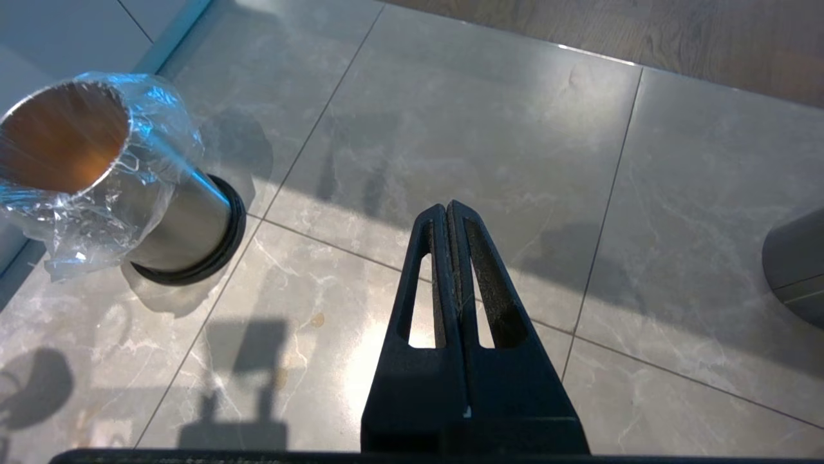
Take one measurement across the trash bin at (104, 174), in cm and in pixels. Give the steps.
Real size ≈ 34.6 cm
Edges: (52, 86), (169, 283)
Apparent size = √((169 − 52)² + (283 − 86)²) = 229 px
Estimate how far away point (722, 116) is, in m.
0.80
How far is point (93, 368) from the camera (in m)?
0.70
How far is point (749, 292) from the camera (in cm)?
68.3
